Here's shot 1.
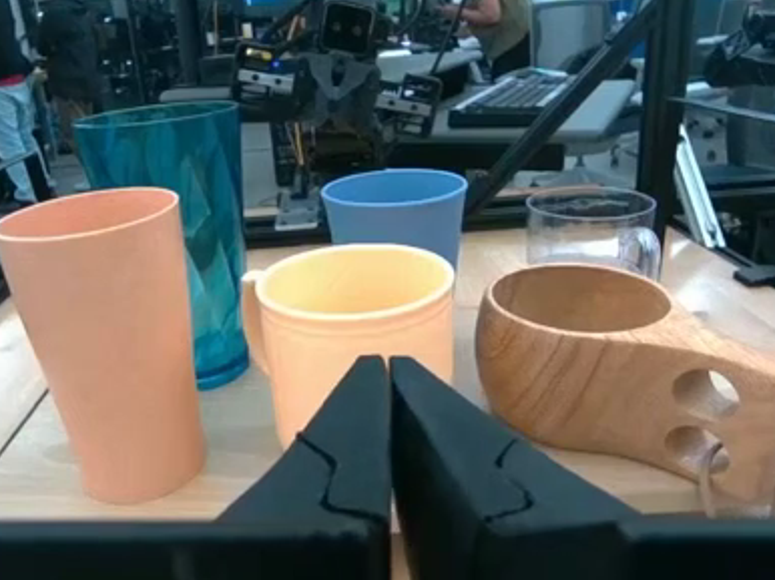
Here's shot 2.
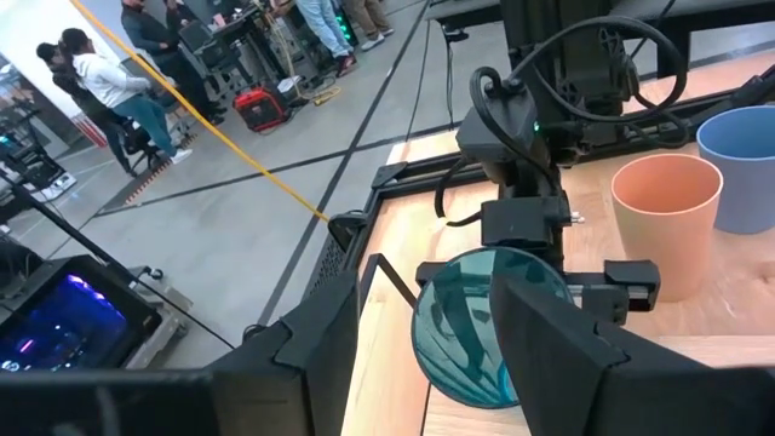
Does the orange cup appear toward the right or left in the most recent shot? Right
